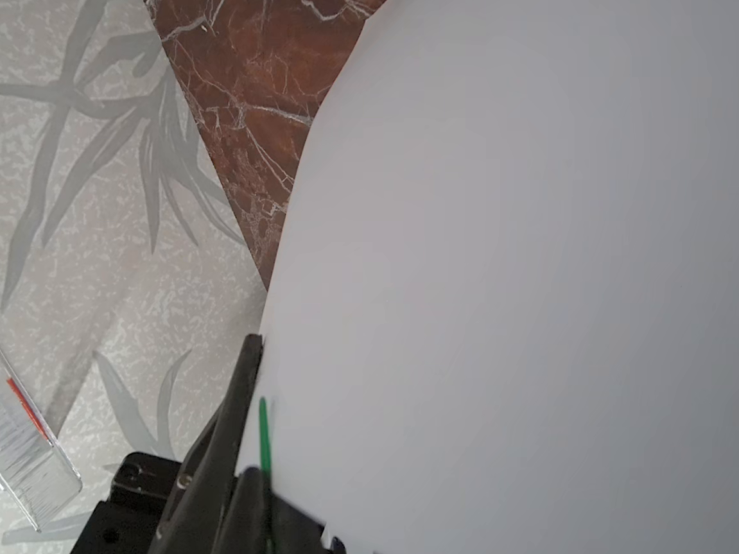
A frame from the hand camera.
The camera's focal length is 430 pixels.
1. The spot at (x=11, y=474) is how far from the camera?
19 inches
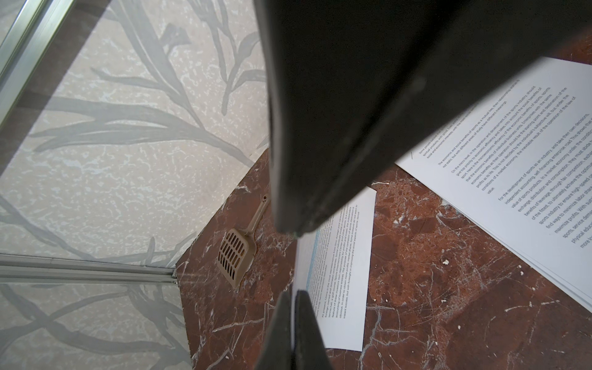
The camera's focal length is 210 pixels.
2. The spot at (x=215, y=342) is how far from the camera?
16 inches
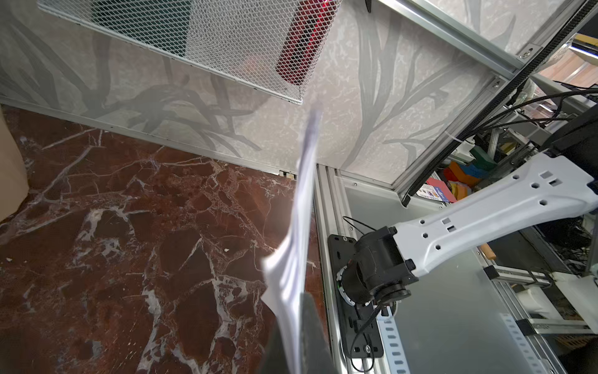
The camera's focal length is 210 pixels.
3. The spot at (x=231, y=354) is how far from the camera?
11 inches
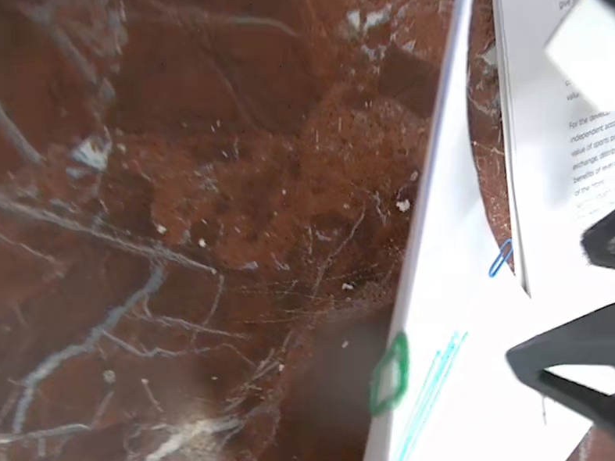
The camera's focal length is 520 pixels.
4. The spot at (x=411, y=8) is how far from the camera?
9 inches
